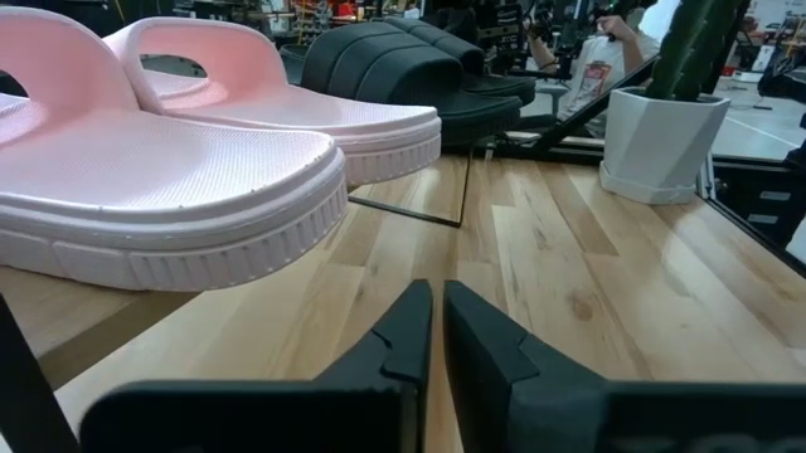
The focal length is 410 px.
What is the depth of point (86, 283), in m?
0.115
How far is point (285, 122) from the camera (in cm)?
18.7
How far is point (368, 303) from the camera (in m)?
0.347
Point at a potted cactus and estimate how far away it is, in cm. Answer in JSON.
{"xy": [664, 117], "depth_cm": 51.6}
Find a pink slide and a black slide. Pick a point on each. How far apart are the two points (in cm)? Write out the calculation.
Pink slide: pixel (384, 136), depth ~ 16.3 cm
Black slide: pixel (370, 64), depth ~ 24.4 cm
Difference across the image ~ 6.3 cm
Depth difference = 24.4 - 16.3 = 8.1 cm
Total distance = sqrt(difference across the image**2 + depth difference**2) = sqrt(6.3**2 + 8.1**2) = 10.3 cm
